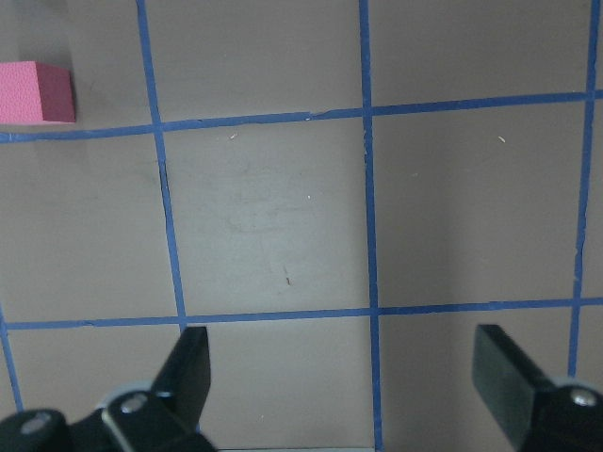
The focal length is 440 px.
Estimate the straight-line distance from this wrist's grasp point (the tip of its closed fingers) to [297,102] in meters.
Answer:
0.375

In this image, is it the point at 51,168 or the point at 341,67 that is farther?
the point at 51,168

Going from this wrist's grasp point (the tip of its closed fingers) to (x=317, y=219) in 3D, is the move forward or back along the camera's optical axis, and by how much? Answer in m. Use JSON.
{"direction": "forward", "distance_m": 0.360}

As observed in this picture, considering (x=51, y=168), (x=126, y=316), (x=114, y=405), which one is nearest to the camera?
(x=114, y=405)

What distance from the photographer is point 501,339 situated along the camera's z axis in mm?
129

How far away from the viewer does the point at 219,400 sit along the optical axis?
1.895 feet

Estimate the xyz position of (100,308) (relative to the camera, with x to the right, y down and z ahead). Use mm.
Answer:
(-265, 106, 557)

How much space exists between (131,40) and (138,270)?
268 millimetres

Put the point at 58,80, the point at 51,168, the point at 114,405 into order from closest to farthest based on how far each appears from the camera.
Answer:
the point at 114,405
the point at 58,80
the point at 51,168

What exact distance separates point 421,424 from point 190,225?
0.389m

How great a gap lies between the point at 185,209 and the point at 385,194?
23.7 centimetres

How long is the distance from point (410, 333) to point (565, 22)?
385 millimetres

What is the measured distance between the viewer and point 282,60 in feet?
1.579

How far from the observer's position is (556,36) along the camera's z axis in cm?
46.2

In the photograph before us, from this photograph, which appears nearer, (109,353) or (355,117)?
(355,117)

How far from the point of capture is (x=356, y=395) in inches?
22.31

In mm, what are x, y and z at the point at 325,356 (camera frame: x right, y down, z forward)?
(20, 167, 557)

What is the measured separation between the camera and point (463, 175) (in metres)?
0.499

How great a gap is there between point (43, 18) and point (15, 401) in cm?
49.2

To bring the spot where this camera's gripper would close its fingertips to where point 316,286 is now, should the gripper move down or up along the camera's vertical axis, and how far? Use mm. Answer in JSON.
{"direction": "down", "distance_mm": 37}

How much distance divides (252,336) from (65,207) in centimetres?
27.6

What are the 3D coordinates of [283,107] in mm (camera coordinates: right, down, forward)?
(-29, -130, 492)

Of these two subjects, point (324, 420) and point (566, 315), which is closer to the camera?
point (566, 315)

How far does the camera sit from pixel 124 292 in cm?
55.1

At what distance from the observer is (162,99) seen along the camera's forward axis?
49.7 centimetres

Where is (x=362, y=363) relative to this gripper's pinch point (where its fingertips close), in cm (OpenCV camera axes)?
(5.5, 13.6, 39.7)

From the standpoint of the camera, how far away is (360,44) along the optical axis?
0.474 meters
